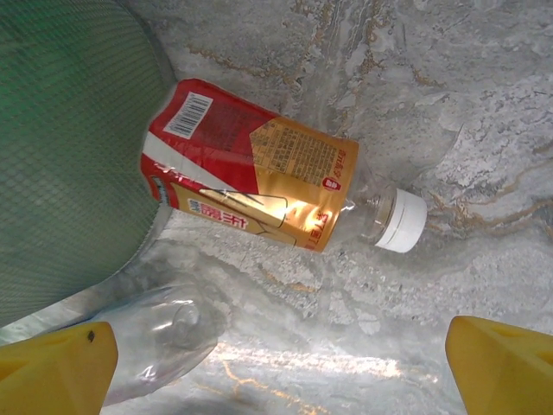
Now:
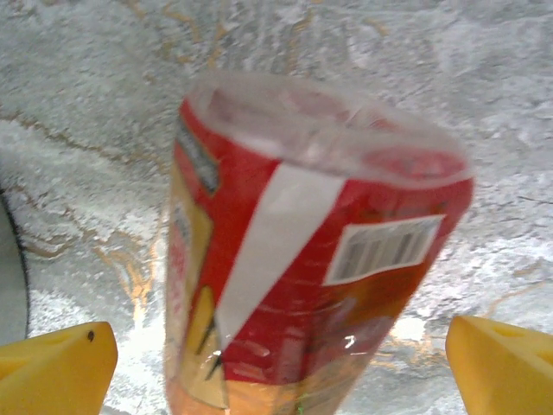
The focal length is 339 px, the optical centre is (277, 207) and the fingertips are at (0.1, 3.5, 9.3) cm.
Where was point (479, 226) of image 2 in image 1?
[505, 114]
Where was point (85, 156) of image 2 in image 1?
[237, 73]
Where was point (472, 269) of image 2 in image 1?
[500, 147]
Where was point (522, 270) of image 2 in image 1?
[540, 147]
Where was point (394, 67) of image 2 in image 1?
[443, 8]
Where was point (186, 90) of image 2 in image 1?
[307, 30]
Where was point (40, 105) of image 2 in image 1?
[216, 43]
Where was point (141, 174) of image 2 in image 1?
[271, 84]
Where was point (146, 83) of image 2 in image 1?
[283, 27]
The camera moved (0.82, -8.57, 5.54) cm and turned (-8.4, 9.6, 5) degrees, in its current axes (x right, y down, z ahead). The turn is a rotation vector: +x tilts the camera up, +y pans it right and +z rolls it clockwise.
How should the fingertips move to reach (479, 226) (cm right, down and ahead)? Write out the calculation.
Same point in image 1: (505, 114)
Lens distortion: small
With the camera's turn undone = (505, 114) rotated by (8.4, -9.6, -5) degrees = (429, 52)
Parallax in y = 52 - 226 = -174 px
Pixels from centre = 52 - 207 = -155 px
Depth = (focal length * move down - pixels from centre * move ahead) / parallax = (339 * (-8.57) - (-155) * 5.54) / (-174) = (-2905.23 - (-858.7)) / (-174) = -2046.53 / (-174) = 11.8 cm
Right of the camera = (x - centre x) * depth / focal length = (479 - 277) * 11.8 / 339 = 7.0 cm
Down from the camera = (y - centre y) * depth / focal length = (226 - 207) * 11.8 / 339 = 0.7 cm
Offset = (right, down, depth) - fingertips = (7.0, 0.7, 11.8) - (0.1, 3.5, 9.3) = (6.9, -2.8, 2.5) cm
Would the fingertips close on that exact spot? no
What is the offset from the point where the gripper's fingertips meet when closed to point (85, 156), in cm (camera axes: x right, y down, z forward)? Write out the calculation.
Same point in image 1: (237, 73)
Lens distortion: small
With the camera's turn undone = (237, 73) rotated by (8.4, -9.6, -5) degrees = (157, 12)
Parallax in y = 12 - 156 = -144 px
Pixels from centre = 12 - 207 = -195 px
Depth = (focal length * move down - pixels from centre * move ahead) / parallax = (339 * (-8.57) - (-195) * 5.54) / (-144) = (-2905.23 - (-1080.3)) / (-144) = -1824.93 / (-144) = 12.7 cm
Right of the camera = (x - centre x) * depth / focal length = (85 - 277) * 12.7 / 339 = -7.2 cm
Down from the camera = (y - centre y) * depth / focal length = (156 - 207) * 12.7 / 339 = -1.9 cm
Offset = (right, down, depth) - fingertips = (-7.2, -1.9, 12.7) - (0.1, 3.5, 9.3) = (-7.3, -5.4, 3.4) cm
Would the fingertips close on that exact spot? no
